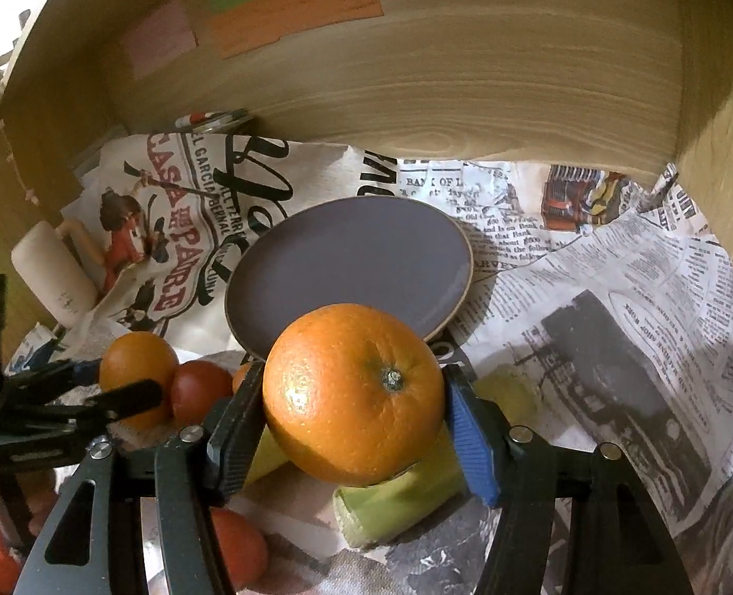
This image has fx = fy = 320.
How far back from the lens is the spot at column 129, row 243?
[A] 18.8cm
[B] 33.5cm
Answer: [B]
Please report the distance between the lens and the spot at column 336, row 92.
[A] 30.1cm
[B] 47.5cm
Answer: [A]
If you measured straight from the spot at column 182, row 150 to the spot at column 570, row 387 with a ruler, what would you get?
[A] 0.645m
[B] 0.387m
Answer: [B]
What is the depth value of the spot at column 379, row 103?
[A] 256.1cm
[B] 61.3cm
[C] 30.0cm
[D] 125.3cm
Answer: [C]
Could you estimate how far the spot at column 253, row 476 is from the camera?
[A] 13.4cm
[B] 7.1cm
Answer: [A]
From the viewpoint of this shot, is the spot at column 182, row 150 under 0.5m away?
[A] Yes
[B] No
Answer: [A]
